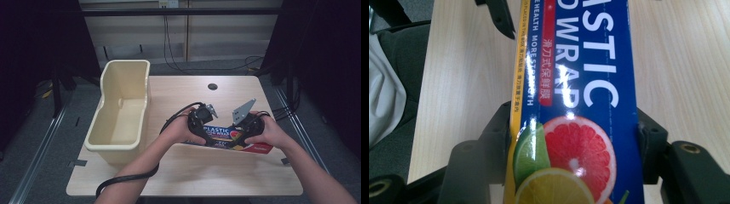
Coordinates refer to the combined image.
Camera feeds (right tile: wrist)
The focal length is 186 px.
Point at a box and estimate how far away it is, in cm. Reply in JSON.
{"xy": [582, 76], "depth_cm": 6.7}
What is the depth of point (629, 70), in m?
0.069
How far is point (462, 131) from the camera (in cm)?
19.6
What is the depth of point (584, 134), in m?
0.063
